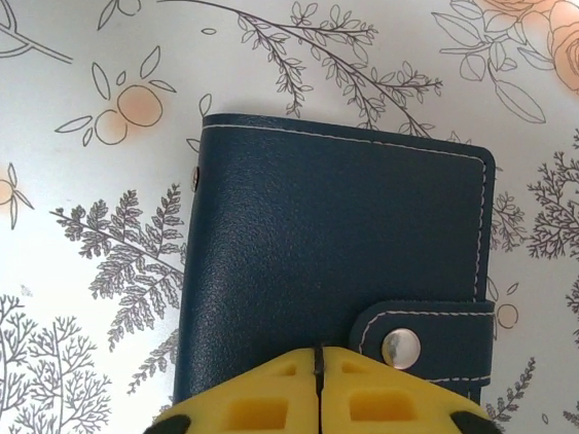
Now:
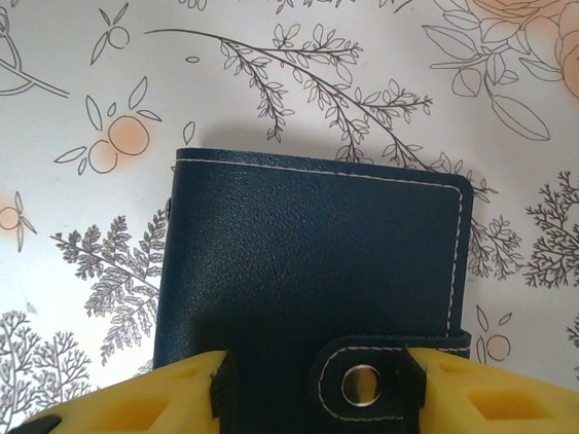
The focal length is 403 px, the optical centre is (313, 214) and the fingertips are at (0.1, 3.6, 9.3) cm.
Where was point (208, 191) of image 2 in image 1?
[239, 158]
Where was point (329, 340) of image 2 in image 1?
[368, 304]
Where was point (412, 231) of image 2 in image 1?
[441, 199]
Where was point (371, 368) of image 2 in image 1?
[410, 332]
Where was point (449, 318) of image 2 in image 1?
[476, 283]
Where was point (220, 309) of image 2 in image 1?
[255, 278]
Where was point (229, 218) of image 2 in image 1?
[263, 184]
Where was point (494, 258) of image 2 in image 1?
[501, 231]
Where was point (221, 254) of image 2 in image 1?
[257, 221]
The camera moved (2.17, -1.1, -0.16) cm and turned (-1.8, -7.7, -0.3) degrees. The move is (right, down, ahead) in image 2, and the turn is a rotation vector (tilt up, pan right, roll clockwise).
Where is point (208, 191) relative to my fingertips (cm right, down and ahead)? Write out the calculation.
Match in image 1: (239, 158)
Lens distortion: small
With the camera's turn undone = (239, 158) rotated by (1.8, 7.7, 0.3) degrees = (294, 146)
Shift in x = 294 - 208 = 86 px
Pixels from centre = 294 - 313 = -19 px
Depth = (focal length × move right - pixels from centre × move ahead) / shift = (403 × 2.17 - (-19) × (-0.16)) / 86 = (874.51 - 3.04) / 86 = 871.47 / 86 = 10.1 cm
Right of the camera = (x - centre x) × depth / focal length = (208 - 313) × 10.1 / 403 = -2.6 cm
Down from the camera = (y - centre y) × depth / focal length = (191 - 214) × 10.1 / 403 = -0.6 cm
From the fingertips = (right, down, depth) - fingertips = (-2.6, -0.6, 10.1) - (0.1, 3.6, 9.3) = (-2.7, -4.2, 0.8) cm
Between the fingers? no
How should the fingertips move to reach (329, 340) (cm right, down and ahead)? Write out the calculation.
Match in image 1: (368, 304)
Lens distortion: small
With the camera's turn undone = (368, 304) rotated by (1.8, 7.7, 0.3) degrees = (424, 294)
Shift in x = 424 - 329 = 95 px
Pixels from centre = 424 - 313 = 111 px
Depth = (focal length × move right - pixels from centre × move ahead) / shift = (403 × 2.17 - 111 × (-0.16)) / 95 = (874.51 - (-17.76)) / 95 = 892.27 / 95 = 9.4 cm
Right of the camera = (x - centre x) × depth / focal length = (329 - 313) × 9.4 / 403 = 0.4 cm
Down from the camera = (y - centre y) × depth / focal length = (340 - 214) × 9.4 / 403 = 2.9 cm
From the fingertips = (right, down, depth) - fingertips = (0.4, 2.9, 9.4) - (0.1, 3.6, 9.3) = (0.3, -0.7, 0.1) cm
Between the fingers? yes
